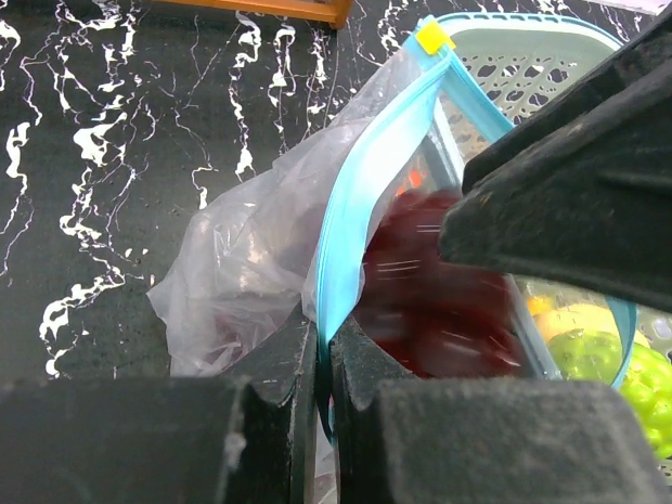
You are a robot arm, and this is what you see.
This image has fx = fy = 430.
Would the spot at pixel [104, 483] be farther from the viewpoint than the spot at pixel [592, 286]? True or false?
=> False.
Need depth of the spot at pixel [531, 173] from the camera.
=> Roughly 8.7 cm.
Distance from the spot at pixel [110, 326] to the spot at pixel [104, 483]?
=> The distance is about 30.3 cm.
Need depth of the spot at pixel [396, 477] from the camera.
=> 3.0 cm from the camera.
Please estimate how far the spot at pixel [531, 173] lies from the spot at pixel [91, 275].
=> I get 30.9 cm.
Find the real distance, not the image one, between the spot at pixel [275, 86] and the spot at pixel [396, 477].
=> Approximately 44.2 cm.
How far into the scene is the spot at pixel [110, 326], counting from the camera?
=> I'd estimate 29.3 cm.
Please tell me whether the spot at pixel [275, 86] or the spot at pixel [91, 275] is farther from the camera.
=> It's the spot at pixel [275, 86].
